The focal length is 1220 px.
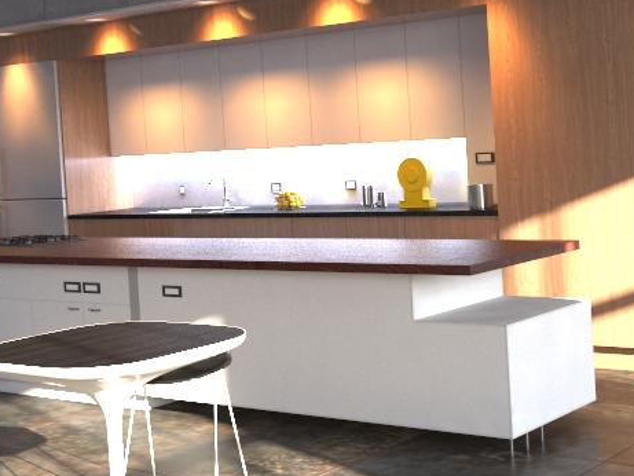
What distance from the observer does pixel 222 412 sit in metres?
7.39

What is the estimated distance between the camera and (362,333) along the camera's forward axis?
639cm

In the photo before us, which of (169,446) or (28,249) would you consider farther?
(28,249)

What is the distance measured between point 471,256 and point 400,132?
3.28m

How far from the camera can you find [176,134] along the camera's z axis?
10.8m

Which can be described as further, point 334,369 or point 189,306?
point 189,306

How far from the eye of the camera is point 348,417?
650 cm

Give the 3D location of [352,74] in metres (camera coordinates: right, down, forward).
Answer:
(0.28, -1.29, 9.55)

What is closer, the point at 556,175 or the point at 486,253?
the point at 486,253

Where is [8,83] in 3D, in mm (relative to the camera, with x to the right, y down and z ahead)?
(-2846, -1433, 11277)

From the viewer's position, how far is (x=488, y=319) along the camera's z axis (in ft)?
19.8

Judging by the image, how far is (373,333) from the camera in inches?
250

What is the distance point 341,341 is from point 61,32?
5.53 meters

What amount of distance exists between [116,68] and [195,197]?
143 centimetres

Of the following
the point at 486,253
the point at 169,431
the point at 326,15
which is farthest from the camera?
the point at 326,15

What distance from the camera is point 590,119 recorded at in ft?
25.3

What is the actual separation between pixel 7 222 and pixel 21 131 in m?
0.89

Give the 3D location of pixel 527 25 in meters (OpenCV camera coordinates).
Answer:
(1.38, -1.40, 7.92)

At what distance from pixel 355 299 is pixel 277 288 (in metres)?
0.54

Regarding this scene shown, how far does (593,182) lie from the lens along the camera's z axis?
25.4ft

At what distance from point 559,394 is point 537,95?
2.42 m

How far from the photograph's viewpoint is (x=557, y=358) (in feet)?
20.5

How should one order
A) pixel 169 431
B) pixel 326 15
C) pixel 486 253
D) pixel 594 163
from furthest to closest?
1. pixel 326 15
2. pixel 594 163
3. pixel 169 431
4. pixel 486 253
